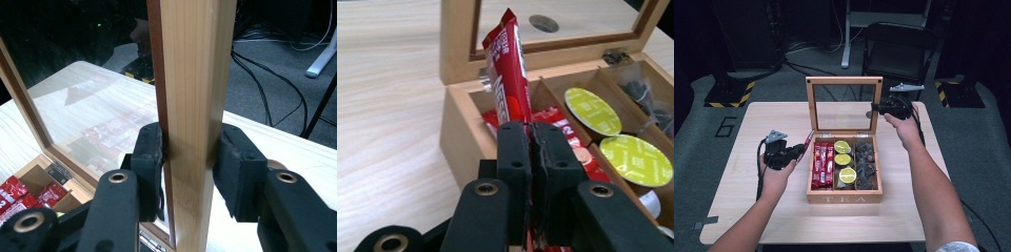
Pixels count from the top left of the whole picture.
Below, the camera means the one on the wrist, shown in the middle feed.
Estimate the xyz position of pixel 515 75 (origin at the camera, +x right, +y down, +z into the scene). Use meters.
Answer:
(0.004, -0.021, 0.121)

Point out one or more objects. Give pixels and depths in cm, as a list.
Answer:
- red sachet [510, 73]: 12.3 cm
- green capsule lids [636, 158]: 20.8 cm

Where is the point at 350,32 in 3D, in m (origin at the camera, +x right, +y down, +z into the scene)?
(-0.181, -0.110, 0.335)

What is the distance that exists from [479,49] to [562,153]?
148mm

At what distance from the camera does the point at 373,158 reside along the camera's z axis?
0.239m

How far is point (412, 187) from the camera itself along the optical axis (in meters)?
0.230

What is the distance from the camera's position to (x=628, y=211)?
0.062 metres

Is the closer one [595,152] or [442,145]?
[595,152]

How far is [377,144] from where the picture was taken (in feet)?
0.814

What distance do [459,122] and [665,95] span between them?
214mm

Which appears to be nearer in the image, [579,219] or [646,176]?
[579,219]

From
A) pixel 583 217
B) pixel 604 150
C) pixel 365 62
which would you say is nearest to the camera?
pixel 583 217

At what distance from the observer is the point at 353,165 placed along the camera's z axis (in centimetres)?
23.1

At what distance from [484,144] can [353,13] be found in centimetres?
29.2

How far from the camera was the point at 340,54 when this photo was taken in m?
0.307

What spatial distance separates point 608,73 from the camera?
0.907ft

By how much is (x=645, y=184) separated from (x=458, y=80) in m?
0.150

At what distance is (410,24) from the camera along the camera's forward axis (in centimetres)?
37.2
